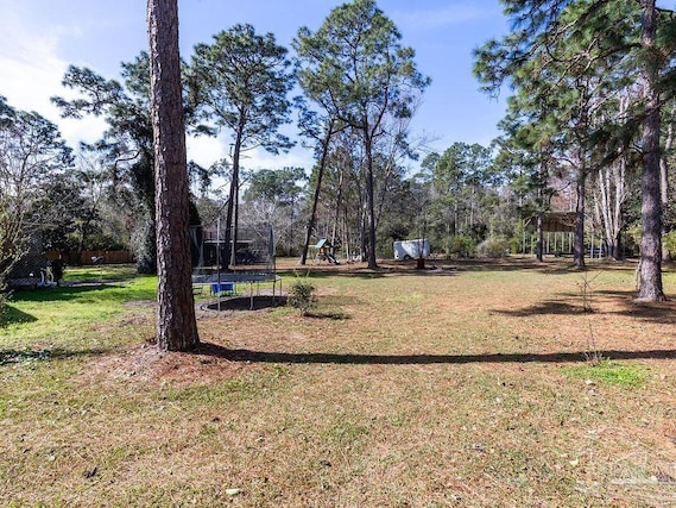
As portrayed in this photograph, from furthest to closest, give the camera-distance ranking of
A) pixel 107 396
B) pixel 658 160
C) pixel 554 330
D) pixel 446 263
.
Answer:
pixel 446 263
pixel 658 160
pixel 554 330
pixel 107 396

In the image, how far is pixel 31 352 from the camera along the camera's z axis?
4.66 metres

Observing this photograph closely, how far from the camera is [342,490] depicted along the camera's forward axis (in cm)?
209

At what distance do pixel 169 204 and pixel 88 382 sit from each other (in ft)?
6.24

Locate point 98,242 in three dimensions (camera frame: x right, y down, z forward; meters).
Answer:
(-17.18, -0.85, 27.48)

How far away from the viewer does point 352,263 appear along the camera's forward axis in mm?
23972

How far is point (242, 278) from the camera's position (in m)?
8.48

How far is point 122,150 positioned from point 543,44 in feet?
56.6

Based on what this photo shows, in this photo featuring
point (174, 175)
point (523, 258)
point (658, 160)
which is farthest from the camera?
point (523, 258)

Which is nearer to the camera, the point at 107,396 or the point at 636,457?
the point at 636,457

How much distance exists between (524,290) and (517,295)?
1.08m

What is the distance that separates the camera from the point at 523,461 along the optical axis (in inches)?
93.8

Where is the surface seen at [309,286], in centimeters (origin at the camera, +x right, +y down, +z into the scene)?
(-53, 59, 712)

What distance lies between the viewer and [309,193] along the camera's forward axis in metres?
33.9

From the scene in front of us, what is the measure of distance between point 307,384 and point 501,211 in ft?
115

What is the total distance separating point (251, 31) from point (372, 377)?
55.5 feet

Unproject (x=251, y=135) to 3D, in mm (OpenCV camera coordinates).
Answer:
(-4477, -6129, 19942)

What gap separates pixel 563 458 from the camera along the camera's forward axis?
2.40m

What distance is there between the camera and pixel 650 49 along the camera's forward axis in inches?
176

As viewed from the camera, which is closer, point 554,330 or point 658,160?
point 554,330

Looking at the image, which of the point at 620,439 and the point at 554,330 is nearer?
the point at 620,439

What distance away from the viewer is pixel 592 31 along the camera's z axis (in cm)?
696

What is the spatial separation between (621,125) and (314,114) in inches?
658
